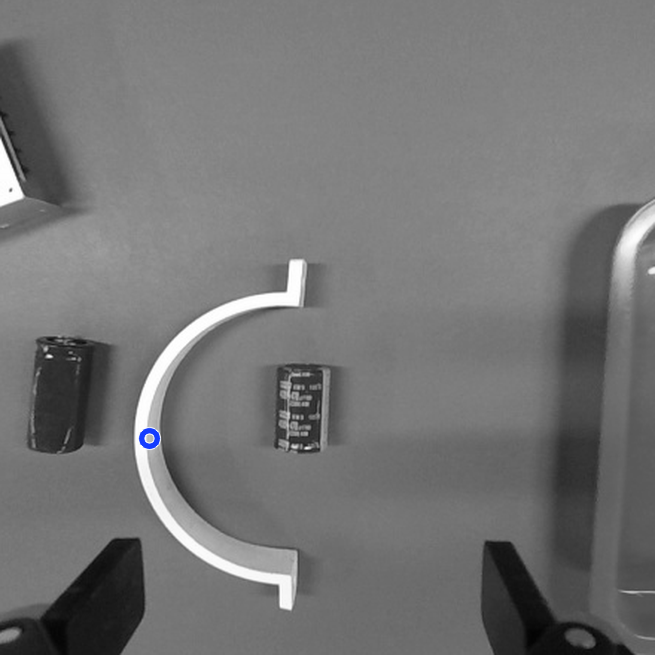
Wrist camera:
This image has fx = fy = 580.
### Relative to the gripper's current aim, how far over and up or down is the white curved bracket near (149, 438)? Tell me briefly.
Roughly 10.1 cm left and 0.2 cm up.

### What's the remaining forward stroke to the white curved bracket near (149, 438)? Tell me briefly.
15.7 cm more.

